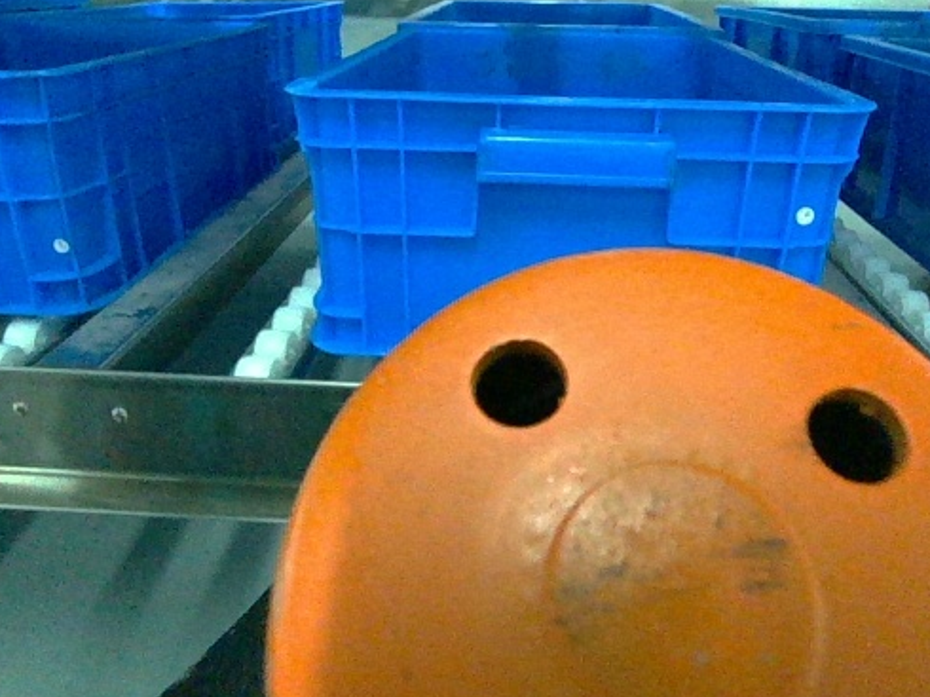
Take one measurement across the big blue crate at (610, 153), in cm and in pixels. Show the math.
True size ≈ 30.4 cm
Edges: (316, 203), (868, 111)
Size in the image = √((868 - 316)² + (203 - 111)²) = 560 px
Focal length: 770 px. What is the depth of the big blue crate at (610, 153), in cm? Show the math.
Distance = focal length · true size / size in the image = 770 · 30.4 / 560 = 41.8 cm
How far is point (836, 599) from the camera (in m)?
0.064
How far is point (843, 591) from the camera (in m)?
0.064
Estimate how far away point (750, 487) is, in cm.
6.9
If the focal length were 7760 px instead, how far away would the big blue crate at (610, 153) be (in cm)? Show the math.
Distance = focal length · true size / size in the image = 7760 · 30.4 / 560 = 421.3 cm
